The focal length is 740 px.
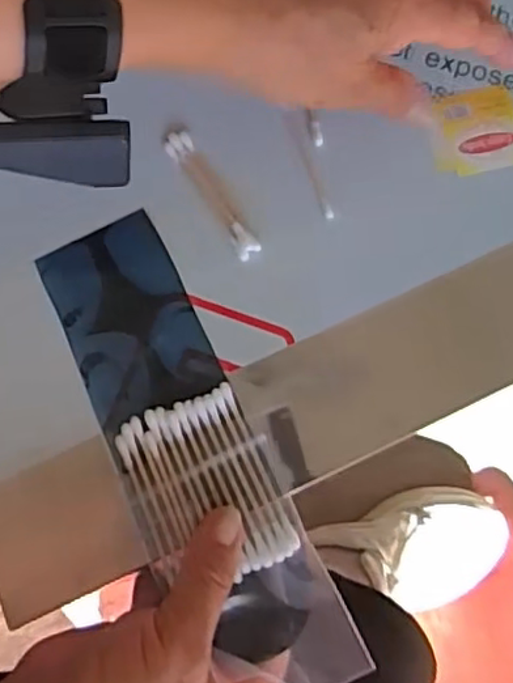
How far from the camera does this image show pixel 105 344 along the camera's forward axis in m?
0.347

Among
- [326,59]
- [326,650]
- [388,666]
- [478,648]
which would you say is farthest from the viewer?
[478,648]

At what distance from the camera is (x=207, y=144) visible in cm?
36.1

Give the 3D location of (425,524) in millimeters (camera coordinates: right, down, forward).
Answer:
(150, 159, 732)

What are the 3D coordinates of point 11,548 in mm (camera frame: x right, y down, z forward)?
(-105, 86, 327)

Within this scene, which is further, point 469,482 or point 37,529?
point 469,482

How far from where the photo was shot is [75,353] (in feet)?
1.133

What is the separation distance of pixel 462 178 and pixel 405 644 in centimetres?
35.8

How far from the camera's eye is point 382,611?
1.950 ft

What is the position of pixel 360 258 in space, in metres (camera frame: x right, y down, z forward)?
(0.049, -0.041, 0.358)

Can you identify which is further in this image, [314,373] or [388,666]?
[388,666]

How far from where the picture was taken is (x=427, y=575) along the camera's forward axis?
0.744 meters

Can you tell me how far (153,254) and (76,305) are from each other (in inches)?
1.74

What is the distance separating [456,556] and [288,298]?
478mm

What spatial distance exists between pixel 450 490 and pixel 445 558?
6.3cm

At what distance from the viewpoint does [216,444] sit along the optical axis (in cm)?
33.6

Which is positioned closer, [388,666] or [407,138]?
[407,138]

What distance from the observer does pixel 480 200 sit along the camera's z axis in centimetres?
36.5

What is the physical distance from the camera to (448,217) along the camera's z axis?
364mm

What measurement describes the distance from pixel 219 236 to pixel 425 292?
0.329 feet

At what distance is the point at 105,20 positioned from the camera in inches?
9.53

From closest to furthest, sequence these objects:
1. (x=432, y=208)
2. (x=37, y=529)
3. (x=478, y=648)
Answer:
(x=37, y=529) → (x=432, y=208) → (x=478, y=648)

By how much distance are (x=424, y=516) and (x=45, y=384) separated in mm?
482
